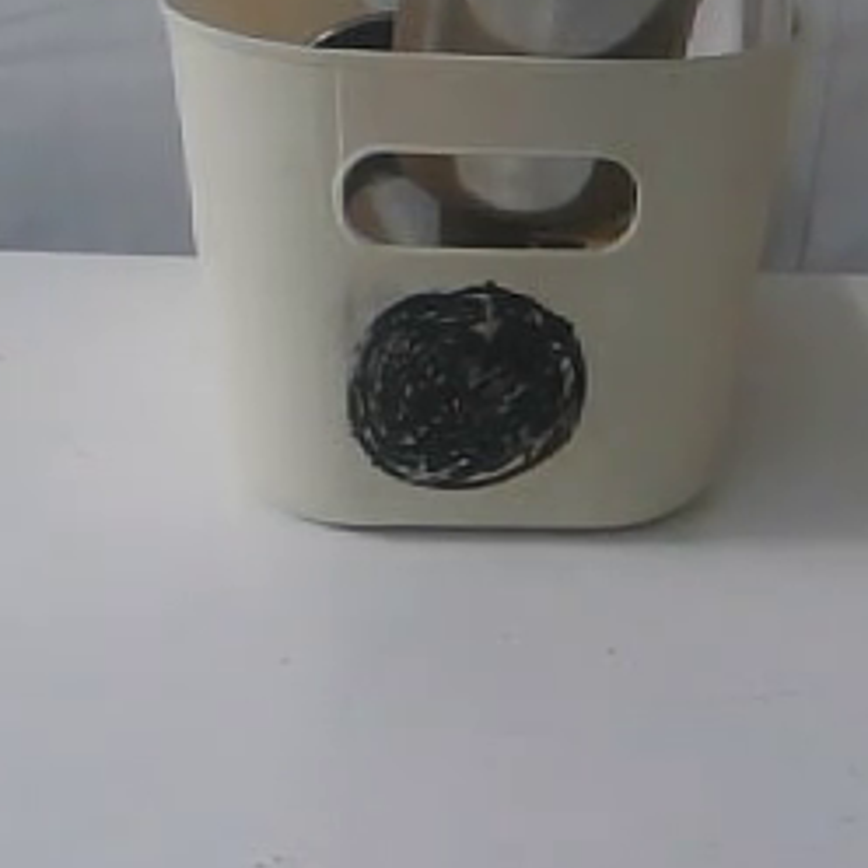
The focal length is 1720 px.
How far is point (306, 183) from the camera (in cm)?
44.7
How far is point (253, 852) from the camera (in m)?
0.40
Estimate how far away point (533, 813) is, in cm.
41.2
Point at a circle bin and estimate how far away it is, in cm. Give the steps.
Location: (432, 379)
Opposite edges: (197, 222), (768, 222)
Size in the image = 768 - 197 = 571 px
Actual size ~ 15.7 cm
Depth = focal length * actual size / size in the image = 1720 * 15.7 / 571 = 47.3 cm
